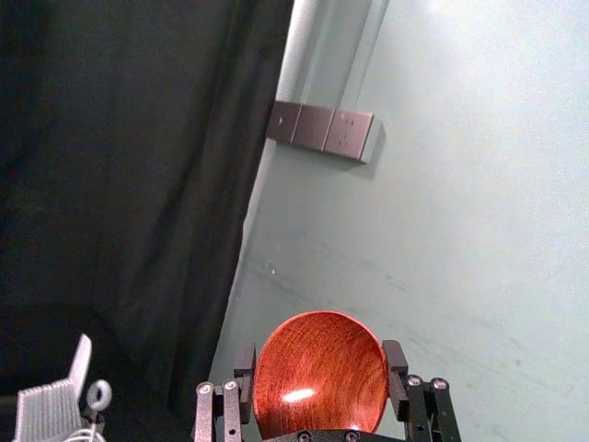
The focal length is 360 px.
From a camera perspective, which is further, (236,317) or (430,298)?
(236,317)

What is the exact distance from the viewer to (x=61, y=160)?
0.671 m

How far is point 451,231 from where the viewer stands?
60.4cm

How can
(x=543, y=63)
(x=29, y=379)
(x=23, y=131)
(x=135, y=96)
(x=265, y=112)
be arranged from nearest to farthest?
(x=543, y=63) → (x=29, y=379) → (x=23, y=131) → (x=135, y=96) → (x=265, y=112)

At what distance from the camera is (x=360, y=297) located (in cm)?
70.4

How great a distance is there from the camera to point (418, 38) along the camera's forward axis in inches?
25.59

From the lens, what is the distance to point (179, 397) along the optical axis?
0.919m

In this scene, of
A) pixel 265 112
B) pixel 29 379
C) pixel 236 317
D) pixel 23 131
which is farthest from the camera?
pixel 236 317

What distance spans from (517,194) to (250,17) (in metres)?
0.631

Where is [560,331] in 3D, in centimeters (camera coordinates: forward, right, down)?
(50.4, 37.3, 15.3)

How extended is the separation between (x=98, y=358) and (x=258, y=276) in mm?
371

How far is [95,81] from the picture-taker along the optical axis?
2.175 ft

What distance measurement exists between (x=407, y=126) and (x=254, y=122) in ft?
1.127

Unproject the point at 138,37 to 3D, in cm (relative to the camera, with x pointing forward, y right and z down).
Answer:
(67.9, -29.4, -34.9)

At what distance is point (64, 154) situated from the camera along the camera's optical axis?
26.43 inches

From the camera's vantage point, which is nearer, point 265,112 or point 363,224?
point 363,224

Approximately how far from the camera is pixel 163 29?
2.287ft

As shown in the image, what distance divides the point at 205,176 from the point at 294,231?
24.0 centimetres

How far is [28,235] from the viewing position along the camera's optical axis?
0.682 meters

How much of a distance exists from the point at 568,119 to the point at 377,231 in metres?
0.335

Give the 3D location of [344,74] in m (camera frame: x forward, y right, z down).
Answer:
(0.748, 0.105, -0.306)

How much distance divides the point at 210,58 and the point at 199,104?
97 millimetres

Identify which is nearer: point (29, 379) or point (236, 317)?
point (29, 379)
